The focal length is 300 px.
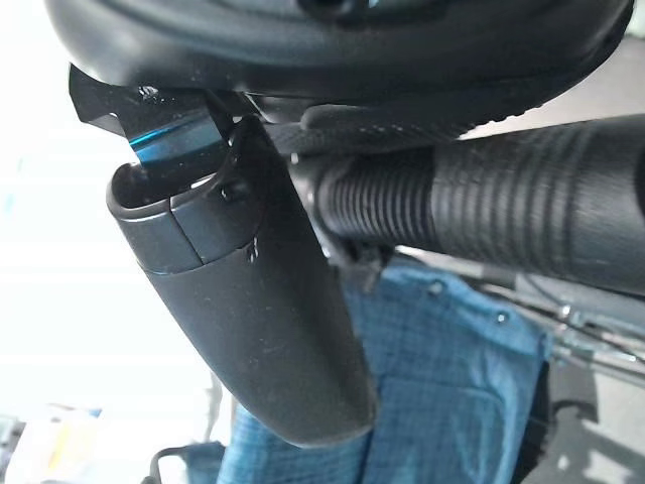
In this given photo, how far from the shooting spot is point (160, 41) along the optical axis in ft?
0.136

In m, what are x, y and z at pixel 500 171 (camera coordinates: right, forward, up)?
(0.034, 0.059, 0.016)

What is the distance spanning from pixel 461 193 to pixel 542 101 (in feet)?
0.067

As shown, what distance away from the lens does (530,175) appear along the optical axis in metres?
0.055

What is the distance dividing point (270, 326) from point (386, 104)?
0.154ft

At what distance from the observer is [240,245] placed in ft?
0.171

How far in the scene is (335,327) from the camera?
66mm

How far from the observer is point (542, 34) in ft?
0.149

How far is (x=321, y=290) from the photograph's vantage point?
0.062 m

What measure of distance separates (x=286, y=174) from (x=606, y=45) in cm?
5.7

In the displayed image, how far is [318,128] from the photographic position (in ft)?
0.209

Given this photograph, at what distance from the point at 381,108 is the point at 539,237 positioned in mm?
38

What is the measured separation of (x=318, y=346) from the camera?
2.51 inches

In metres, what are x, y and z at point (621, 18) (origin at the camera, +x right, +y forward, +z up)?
(0.047, 0.046, 0.037)

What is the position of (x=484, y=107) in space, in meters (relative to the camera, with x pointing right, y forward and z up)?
(0.029, 0.055, 0.026)

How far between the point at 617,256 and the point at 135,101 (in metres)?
0.082

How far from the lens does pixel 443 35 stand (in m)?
0.044
